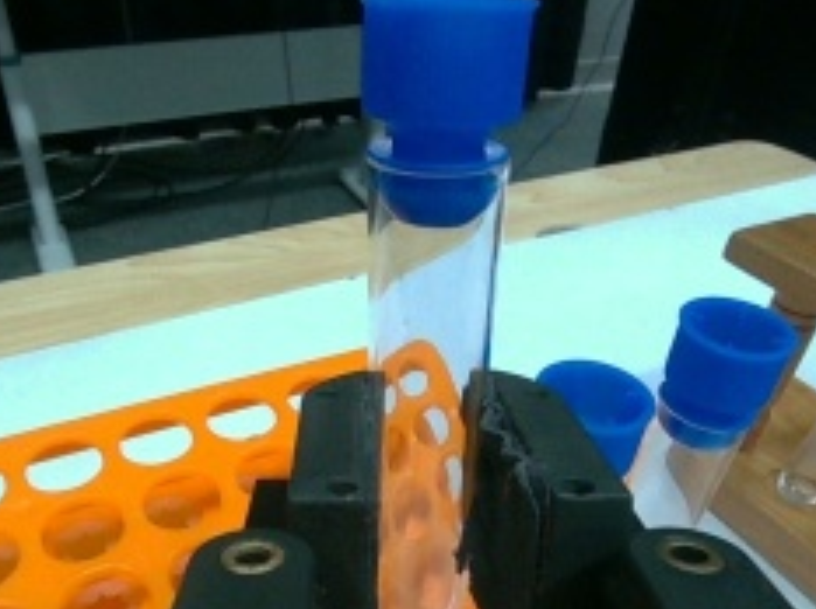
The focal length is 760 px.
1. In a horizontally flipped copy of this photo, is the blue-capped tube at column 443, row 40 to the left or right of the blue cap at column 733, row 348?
right
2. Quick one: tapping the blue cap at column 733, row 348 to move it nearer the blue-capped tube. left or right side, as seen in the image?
right
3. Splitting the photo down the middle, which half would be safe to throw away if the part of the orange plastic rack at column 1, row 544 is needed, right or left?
right
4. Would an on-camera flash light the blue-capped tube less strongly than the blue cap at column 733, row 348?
no
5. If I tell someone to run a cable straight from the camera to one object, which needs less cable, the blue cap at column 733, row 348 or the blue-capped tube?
the blue-capped tube
